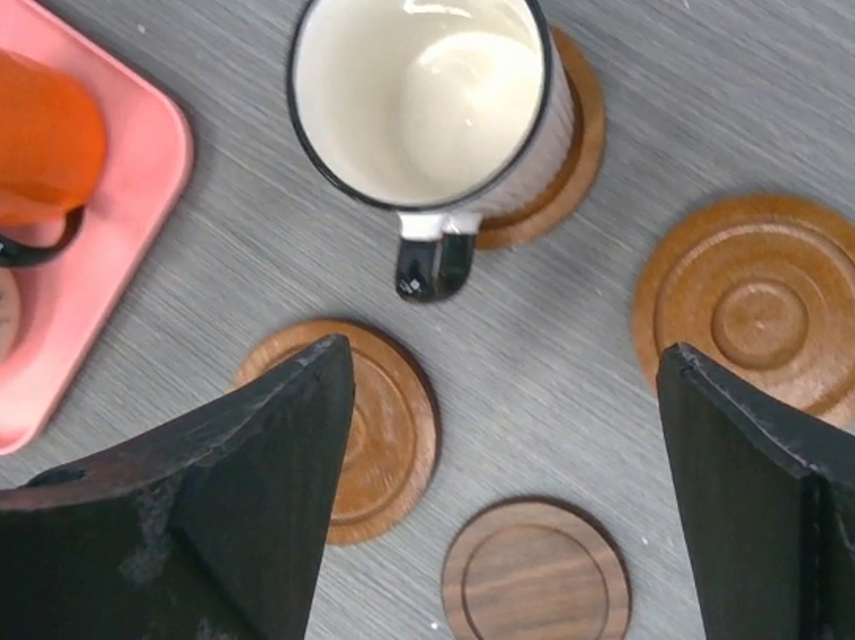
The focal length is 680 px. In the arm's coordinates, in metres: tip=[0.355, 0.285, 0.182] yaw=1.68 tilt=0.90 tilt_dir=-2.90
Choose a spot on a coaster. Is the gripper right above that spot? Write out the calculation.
Coaster: at (532, 570)
Going straight down, the gripper lands at: (568, 316)
Offset right in the image ≈ -0.018 m
Offset up in the image ≈ -0.118 m
Image right, in the arm's axes = (cos(yaw), sin(yaw)) = (cos(1.68), sin(1.68)) = (-0.109, 0.994)
Image up, in the arm's axes = (-sin(yaw), cos(yaw)) = (-0.994, -0.109)
Move = offset right · image right + offset up · image up = -0.018 · (-0.109, 0.994) + (-0.118) · (-0.994, -0.109) = (0.119, -0.005) m
New position = tip + move = (0.355, 0.285) + (0.119, -0.005) = (0.474, 0.280) m
Distance to move = √(0.119² + (-0.005)²) = 0.119 m
Lined up (within 0.02 m)? 0.119 ≥ 0.02, so no
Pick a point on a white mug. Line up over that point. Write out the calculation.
White mug: at (430, 94)
Going straight down, the gripper lands at: (568, 316)
Offset right in the image ≈ -0.061 m
Offset up in the image ≈ 0.101 m
Image right, in the arm's axes = (cos(yaw), sin(yaw)) = (cos(1.68), sin(1.68)) = (-0.109, 0.994)
Image up, in the arm's axes = (-sin(yaw), cos(yaw)) = (-0.994, -0.109)
Move = offset right · image right + offset up · image up = -0.061 · (-0.109, 0.994) + 0.101 · (-0.994, -0.109) = (-0.094, -0.072) m
New position = tip + move = (0.355, 0.285) + (-0.094, -0.072) = (0.261, 0.213) m
Distance to move = √((-0.094)² + (-0.072)²) = 0.118 m
Lined up before moving (within 0.02 m)? 0.118 ≥ 0.02, so no
